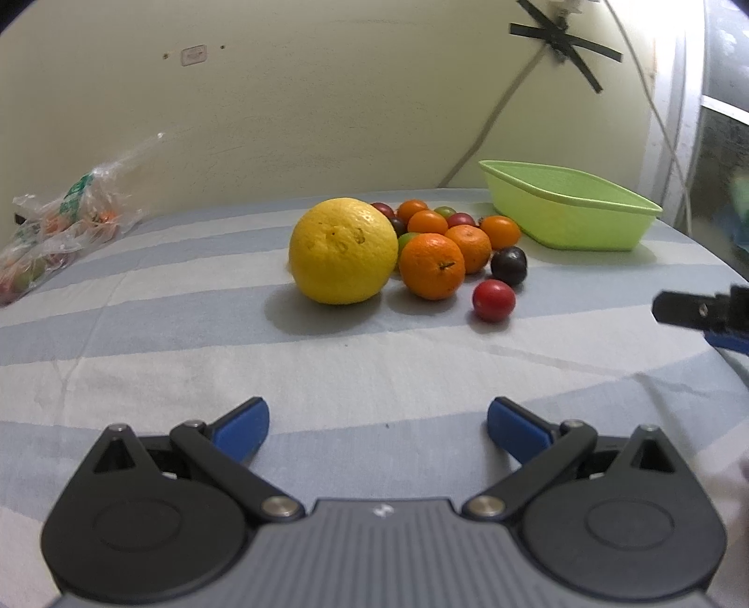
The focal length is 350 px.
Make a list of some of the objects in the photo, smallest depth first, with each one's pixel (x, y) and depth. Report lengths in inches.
yellow grapefruit: [344, 250], 7.7 in
red cherry tomato: [493, 300], 7.9 in
black round fruit: [509, 265], 9.2 in
green plastic basket: [559, 207], 10.4 in
red cherry tomato: [460, 218], 11.1 in
black round fruit: [400, 227], 11.2 in

